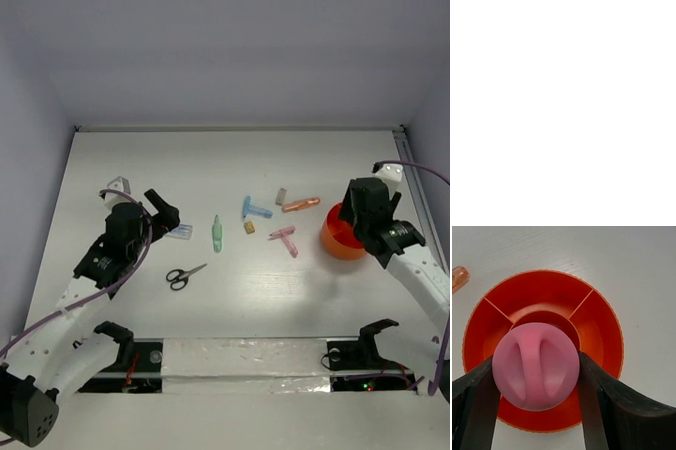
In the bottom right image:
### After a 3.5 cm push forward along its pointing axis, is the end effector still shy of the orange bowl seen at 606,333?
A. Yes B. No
A.

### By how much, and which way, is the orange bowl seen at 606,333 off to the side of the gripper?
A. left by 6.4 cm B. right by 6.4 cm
B.

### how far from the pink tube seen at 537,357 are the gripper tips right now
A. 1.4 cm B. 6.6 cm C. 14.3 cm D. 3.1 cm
D.

